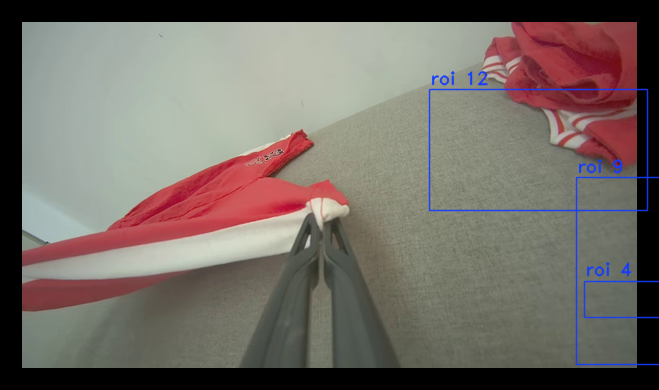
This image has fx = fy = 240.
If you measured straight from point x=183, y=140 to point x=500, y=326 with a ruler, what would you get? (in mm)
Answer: about 735 mm
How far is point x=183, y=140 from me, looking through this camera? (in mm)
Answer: about 619 mm
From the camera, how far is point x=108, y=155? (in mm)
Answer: about 677 mm
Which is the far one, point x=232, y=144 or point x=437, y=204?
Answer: point x=232, y=144
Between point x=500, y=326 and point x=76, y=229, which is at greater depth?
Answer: point x=76, y=229
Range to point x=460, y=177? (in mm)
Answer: about 175 mm
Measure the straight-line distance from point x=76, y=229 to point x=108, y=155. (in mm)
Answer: about 533 mm
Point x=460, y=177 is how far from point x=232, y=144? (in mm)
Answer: about 582 mm
